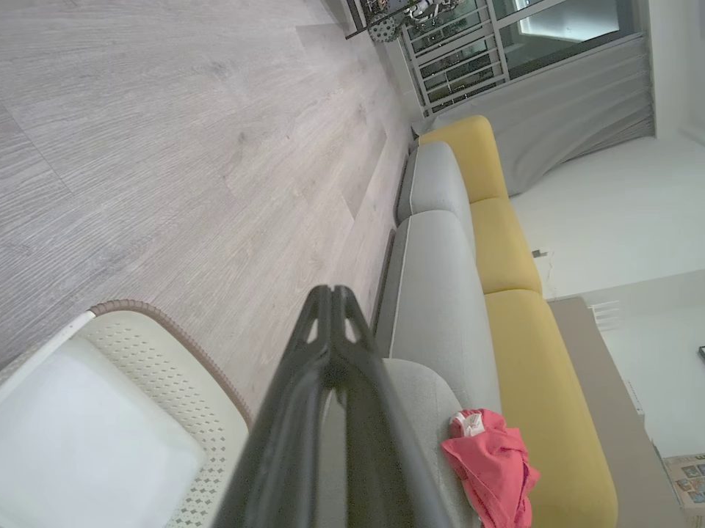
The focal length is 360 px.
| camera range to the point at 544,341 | 1.76 meters. |
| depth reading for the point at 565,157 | 3.66 meters. |
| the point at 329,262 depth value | 1.20 meters. |
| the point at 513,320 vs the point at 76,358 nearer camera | The point at 76,358. |
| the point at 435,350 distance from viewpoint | 1.10 meters. |
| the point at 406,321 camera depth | 1.26 meters. |
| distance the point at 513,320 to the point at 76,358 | 1.95 meters. |
